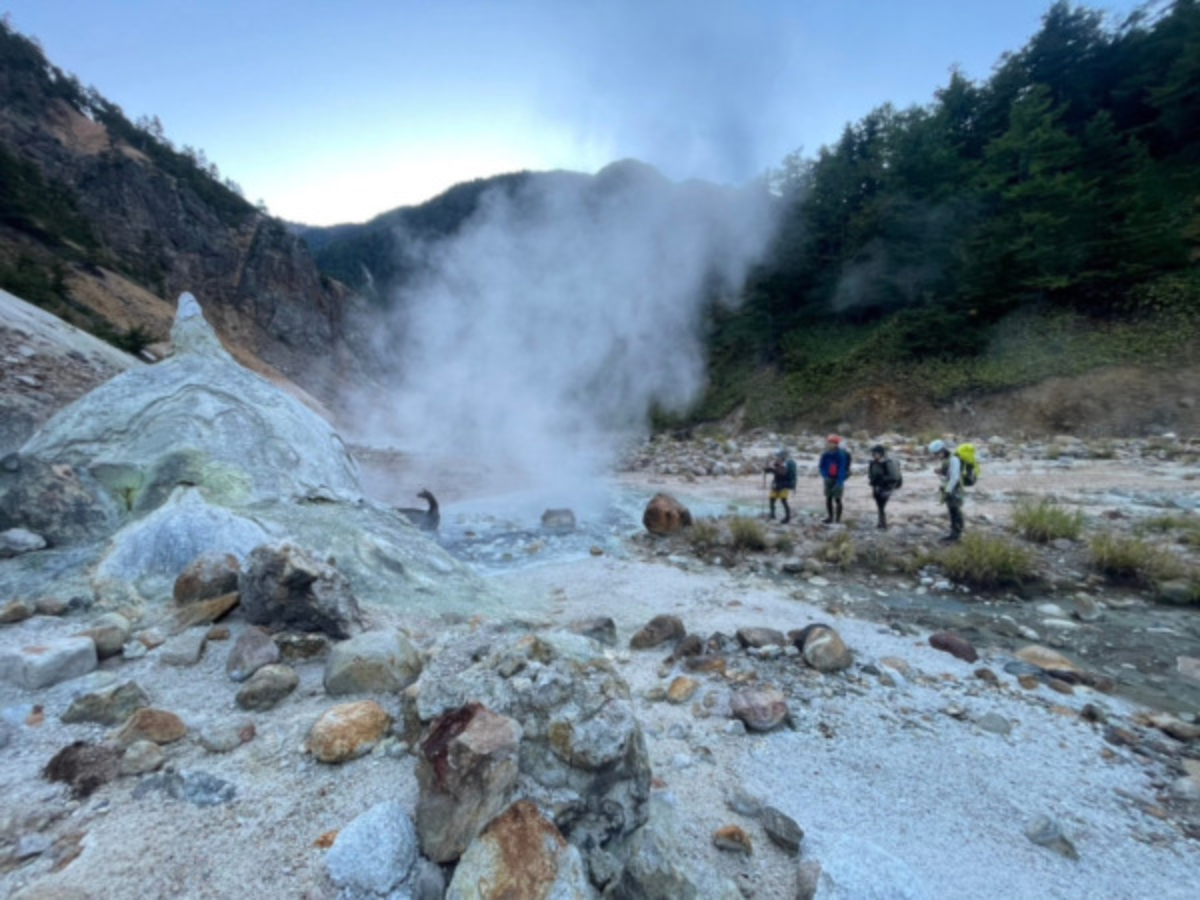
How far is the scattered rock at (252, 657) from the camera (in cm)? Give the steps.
Endpoints: (226, 672), (277, 643)
Actual span: about 30.3 cm
Apparent span = sqrt((277 - 226)^2 + (672 - 643)^2) = 59 px
Focal length: about 520 px
Distance = focal length * actual span / apparent span = 520 * 30.3 / 59 = 267.1 cm
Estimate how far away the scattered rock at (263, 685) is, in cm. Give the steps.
Endpoints: (240, 709), (290, 667)
Actual span: about 29.8 cm
Apparent span = sqrt((290 - 240)^2 + (709 - 667)^2) = 65 px
Distance = focal length * actual span / apparent span = 520 * 29.8 / 65 = 238.4 cm
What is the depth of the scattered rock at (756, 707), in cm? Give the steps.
Endpoints: (730, 709), (788, 709)
Actual span: about 30.9 cm
Apparent span = 788 - 730 = 58 px
Distance = focal length * actual span / apparent span = 520 * 30.9 / 58 = 277.0 cm
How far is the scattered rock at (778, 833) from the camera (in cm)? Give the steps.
Endpoints: (759, 814), (802, 845)
Actual span: about 19.7 cm
Apparent span = sqrt((802 - 759)^2 + (845 - 814)^2) = 53 px
Distance = focal length * actual span / apparent span = 520 * 19.7 / 53 = 193.3 cm
